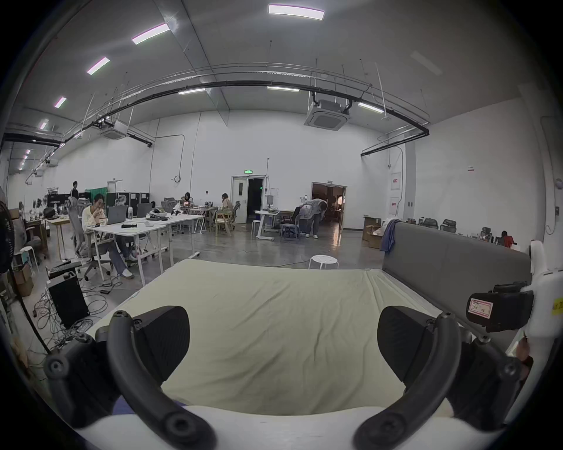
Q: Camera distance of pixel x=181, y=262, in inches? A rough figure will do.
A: 53
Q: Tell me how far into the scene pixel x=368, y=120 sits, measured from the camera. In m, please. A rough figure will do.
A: 6.04
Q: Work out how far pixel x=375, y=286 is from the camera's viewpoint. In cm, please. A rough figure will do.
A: 114
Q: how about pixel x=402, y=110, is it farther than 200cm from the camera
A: Yes
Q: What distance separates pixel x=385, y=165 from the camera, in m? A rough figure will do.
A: 7.23
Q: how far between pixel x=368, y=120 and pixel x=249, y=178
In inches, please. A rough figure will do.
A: 243
